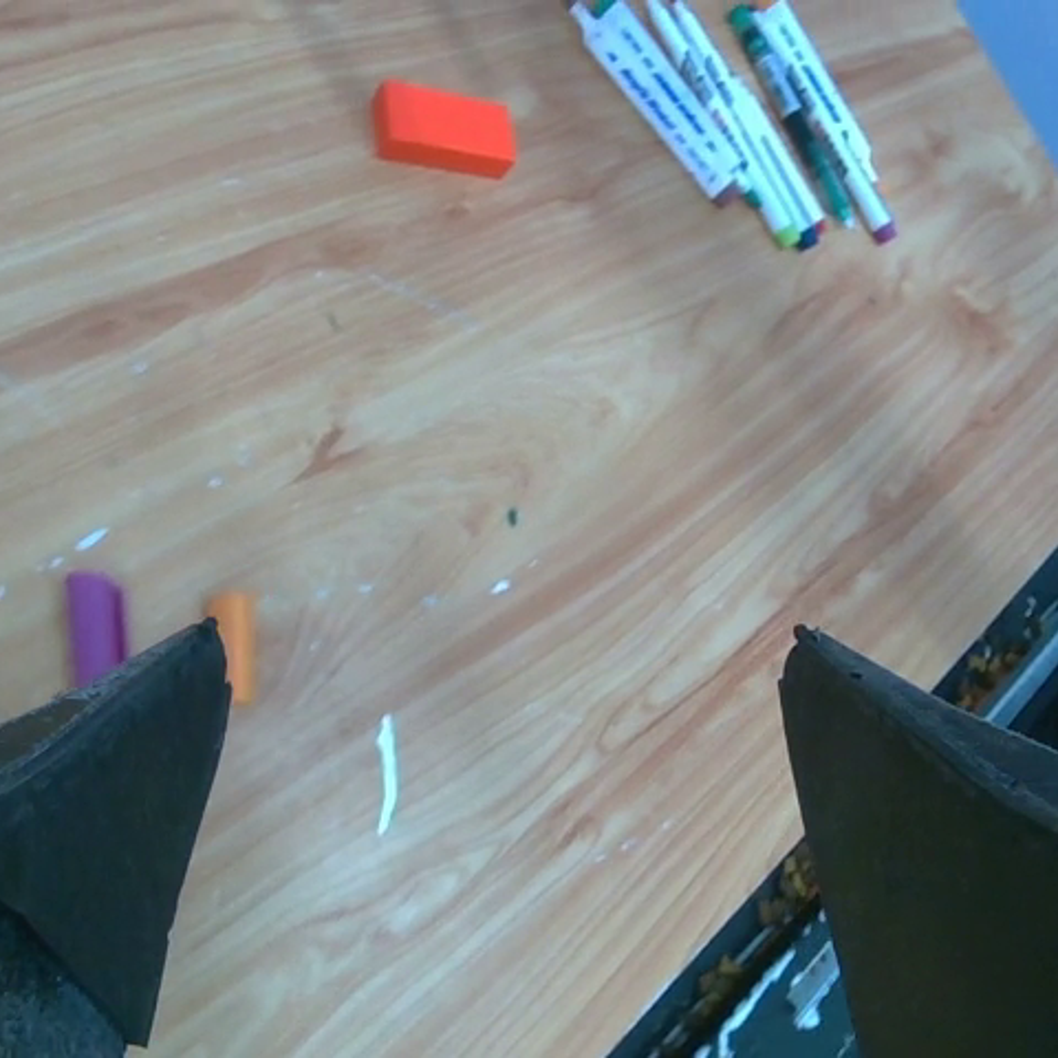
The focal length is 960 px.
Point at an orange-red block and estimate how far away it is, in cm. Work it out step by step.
Pixel: (441, 131)
Opposite edges: (375, 117), (514, 141)
Size in the image = √((514 - 375)² + (141 - 117)²) = 141 px
Physical size ≈ 5.3 cm
Distance = focal length × physical size / size in the image = 960 × 5.3 / 141 = 36.1 cm
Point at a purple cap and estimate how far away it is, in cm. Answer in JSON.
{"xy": [98, 633], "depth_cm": 24.6}
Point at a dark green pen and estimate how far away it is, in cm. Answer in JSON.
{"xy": [768, 65], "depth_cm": 45.1}
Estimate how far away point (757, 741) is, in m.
0.348
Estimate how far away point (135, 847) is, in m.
0.111
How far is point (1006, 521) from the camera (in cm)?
45.2
